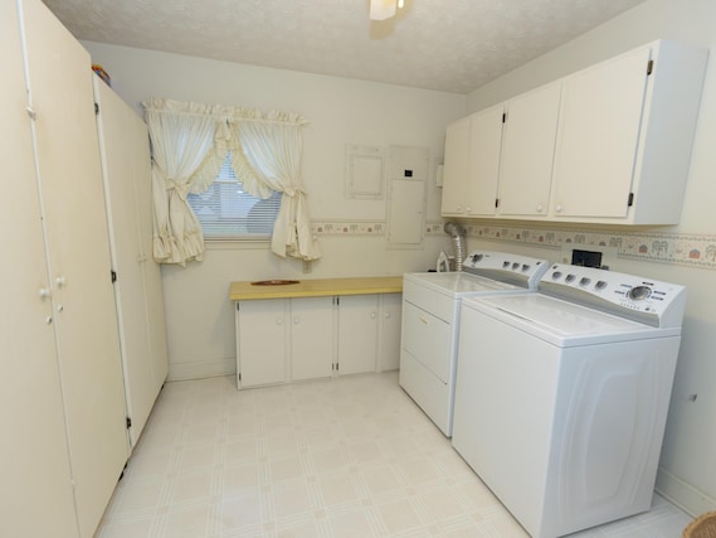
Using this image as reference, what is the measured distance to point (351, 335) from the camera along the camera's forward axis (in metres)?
3.04

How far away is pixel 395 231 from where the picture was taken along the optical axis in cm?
341

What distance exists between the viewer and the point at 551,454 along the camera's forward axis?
4.85 feet

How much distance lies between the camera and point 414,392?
2.66 m

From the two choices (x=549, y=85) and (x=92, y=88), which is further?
(x=549, y=85)

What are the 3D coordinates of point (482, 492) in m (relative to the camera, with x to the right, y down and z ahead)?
(0.67, 1.20, 1.85)

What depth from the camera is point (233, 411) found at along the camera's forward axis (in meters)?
2.54

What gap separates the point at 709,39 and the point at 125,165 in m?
3.10

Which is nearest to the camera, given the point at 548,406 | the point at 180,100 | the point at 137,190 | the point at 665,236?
the point at 548,406

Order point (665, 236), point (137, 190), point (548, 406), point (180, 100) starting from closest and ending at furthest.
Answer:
point (548, 406) < point (665, 236) < point (137, 190) < point (180, 100)

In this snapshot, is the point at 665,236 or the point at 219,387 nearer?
the point at 665,236

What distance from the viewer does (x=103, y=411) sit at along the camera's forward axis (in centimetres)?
159

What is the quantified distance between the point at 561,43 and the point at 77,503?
3651 mm

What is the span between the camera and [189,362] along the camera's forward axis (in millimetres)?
2973

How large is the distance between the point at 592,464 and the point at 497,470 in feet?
1.41

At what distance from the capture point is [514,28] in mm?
2185

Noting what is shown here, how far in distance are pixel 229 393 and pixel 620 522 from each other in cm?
259

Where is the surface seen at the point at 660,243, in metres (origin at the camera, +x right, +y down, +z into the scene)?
(1.63, -0.14, 1.86)

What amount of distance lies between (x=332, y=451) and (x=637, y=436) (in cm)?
160

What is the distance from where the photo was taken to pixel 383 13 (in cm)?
153

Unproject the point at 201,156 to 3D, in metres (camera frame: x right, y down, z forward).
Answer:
(-1.24, -0.89, 2.71)

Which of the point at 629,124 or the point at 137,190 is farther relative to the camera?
the point at 137,190

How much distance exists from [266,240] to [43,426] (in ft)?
6.83
